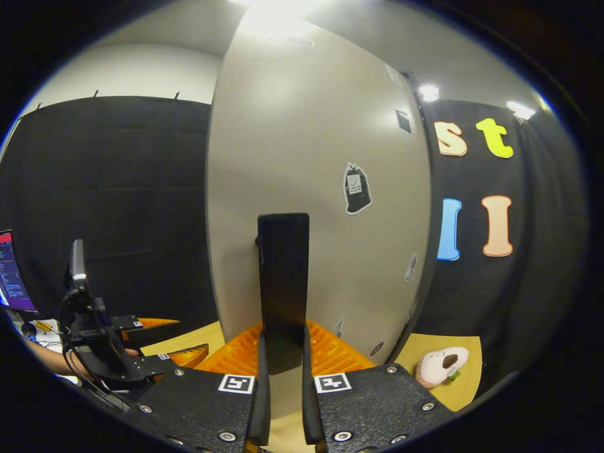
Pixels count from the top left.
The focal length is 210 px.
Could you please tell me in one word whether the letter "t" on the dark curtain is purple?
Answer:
Yellow.
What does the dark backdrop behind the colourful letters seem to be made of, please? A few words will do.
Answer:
Black fabric, like a curtain.
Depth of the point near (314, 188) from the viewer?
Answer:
Around 14.5 cm.
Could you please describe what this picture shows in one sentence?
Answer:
A fisheye view from a gripper with orange fingers shows a tall grey panel with stickers on it, dark curtains behind, colourful letters on the right, and another similar gripper device on the left.
